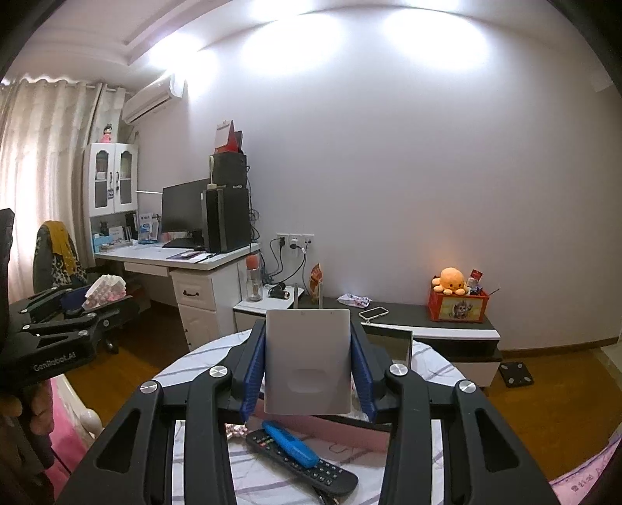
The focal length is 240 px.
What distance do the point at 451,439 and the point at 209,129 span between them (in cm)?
196.4

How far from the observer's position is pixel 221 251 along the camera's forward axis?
4.261 ft

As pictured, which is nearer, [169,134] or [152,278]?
[169,134]

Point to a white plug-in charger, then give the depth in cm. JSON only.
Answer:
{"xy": [307, 365], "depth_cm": 9.7}

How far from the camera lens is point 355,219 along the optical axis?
1.353m

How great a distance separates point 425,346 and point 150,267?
1.438m

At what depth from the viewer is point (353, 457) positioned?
0.221 meters

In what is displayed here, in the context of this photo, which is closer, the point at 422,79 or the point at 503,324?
the point at 422,79

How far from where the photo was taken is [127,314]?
0.147 metres

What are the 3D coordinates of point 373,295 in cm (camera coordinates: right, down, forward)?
(41.5, 17.6, 142.9)

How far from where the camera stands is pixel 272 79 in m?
1.255

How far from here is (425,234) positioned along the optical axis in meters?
1.247

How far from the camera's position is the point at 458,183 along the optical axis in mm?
1106

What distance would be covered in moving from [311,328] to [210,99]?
2.020 m

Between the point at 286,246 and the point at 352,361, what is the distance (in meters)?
1.443

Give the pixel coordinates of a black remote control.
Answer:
(336, 479)

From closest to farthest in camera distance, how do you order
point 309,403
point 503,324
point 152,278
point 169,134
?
point 309,403
point 503,324
point 169,134
point 152,278

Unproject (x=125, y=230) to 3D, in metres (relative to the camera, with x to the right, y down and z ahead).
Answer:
(-1.842, -0.366, 1.919)

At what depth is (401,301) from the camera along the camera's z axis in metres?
1.383
